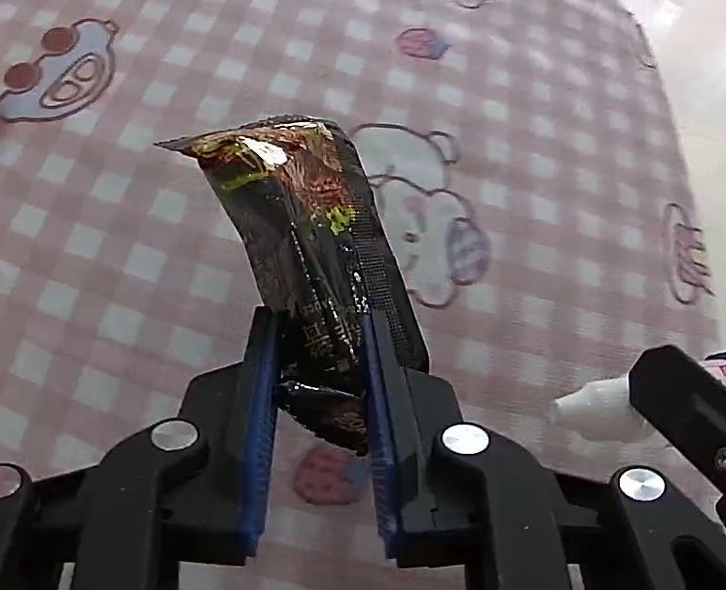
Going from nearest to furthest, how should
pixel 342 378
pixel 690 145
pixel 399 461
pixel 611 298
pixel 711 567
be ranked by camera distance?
pixel 711 567, pixel 399 461, pixel 342 378, pixel 611 298, pixel 690 145

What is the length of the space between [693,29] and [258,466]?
7.263 feet

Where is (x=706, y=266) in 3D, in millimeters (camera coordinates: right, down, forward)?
(170, -6, 251)

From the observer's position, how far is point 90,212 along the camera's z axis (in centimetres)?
18.9

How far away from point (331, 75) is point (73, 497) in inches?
8.26

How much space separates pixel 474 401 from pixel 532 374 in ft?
0.086

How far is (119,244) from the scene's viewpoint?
0.188 m

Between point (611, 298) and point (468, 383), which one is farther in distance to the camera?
point (611, 298)

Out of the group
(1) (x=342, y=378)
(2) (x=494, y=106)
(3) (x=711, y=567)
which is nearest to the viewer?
(3) (x=711, y=567)

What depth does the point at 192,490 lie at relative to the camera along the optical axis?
7.4cm

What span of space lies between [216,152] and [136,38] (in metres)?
0.153

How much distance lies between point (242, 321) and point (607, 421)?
0.119m

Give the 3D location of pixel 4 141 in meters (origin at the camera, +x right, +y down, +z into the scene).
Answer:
(-0.140, -0.055, 0.189)

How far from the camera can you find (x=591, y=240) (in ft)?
0.781

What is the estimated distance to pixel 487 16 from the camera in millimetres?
280

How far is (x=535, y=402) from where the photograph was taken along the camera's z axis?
0.203 meters

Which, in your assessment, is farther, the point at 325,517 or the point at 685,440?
the point at 325,517

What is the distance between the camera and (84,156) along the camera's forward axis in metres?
0.196

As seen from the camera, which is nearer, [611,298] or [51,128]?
[51,128]

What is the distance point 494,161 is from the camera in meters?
0.242

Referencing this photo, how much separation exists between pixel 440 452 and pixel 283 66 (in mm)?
202

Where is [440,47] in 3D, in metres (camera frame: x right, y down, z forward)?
(0.039, -0.118, 0.261)

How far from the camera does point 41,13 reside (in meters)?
0.215
